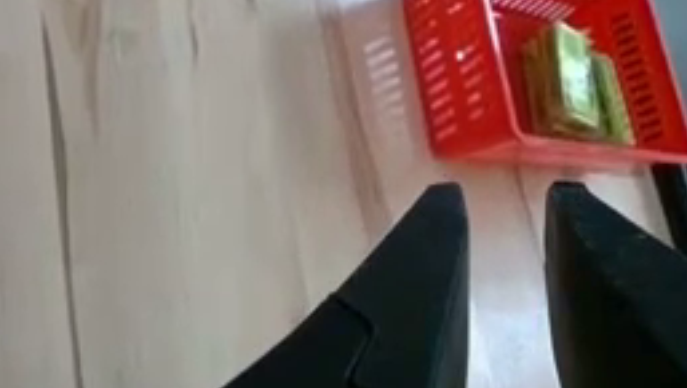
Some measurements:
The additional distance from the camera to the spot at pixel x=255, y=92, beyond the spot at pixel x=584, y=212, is 244 mm.
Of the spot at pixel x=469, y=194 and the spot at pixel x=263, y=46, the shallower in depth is the spot at pixel x=263, y=46.
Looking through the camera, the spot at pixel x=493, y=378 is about 375 mm away.
